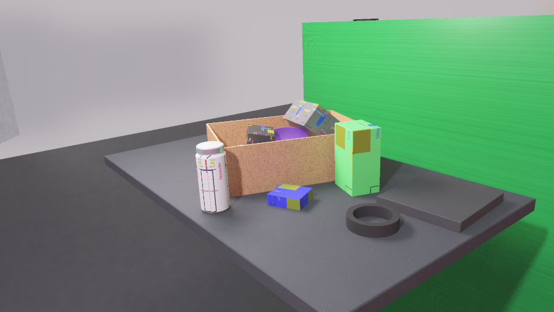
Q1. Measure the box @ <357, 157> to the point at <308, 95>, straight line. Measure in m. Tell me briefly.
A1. Close to 0.9 m.

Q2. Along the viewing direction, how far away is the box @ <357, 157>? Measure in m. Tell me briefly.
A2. Close to 0.9 m.

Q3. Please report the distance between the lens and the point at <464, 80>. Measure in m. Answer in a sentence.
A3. The camera is 1.2 m from the point at <464, 80>.

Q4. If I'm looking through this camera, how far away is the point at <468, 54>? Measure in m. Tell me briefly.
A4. Roughly 1.2 m from the viewpoint.

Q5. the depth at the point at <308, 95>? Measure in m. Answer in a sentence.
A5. The camera is 1.8 m from the point at <308, 95>.

